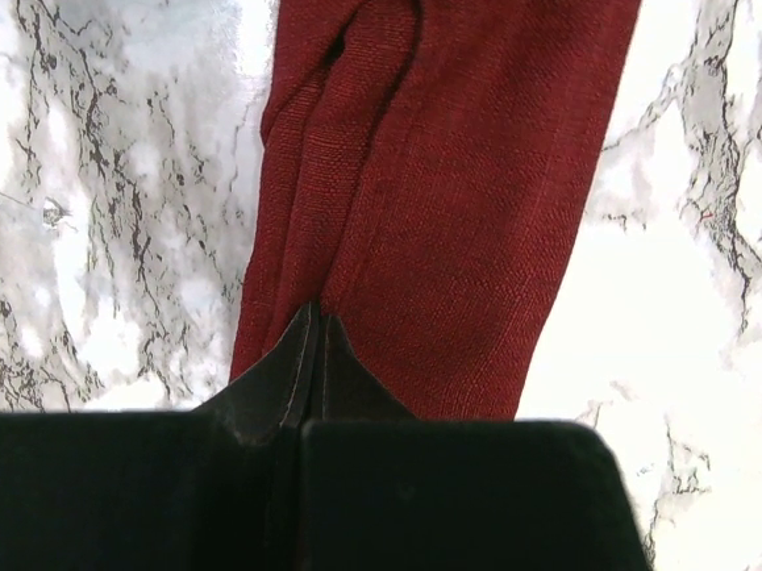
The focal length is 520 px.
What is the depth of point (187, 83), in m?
0.140
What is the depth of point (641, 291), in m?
0.161
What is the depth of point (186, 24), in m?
0.136
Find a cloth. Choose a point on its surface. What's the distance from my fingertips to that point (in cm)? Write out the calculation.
Where the fingertips would meet: pixel (322, 326), depth: about 14.9 cm
Cloth: pixel (448, 70), depth: about 12.8 cm
Ahead = object depth - fingertip depth = 12.8 - 14.9 = -2.1 cm
Right of the fingertips: about 3.2 cm
Down from the fingertips: about -6.6 cm
Straight-line distance = sqrt(ahead^2 + right^2 + down^2) = sqrt((-2.1)^2 + 3.2^2 + (-6.6)^2) = 7.6 cm
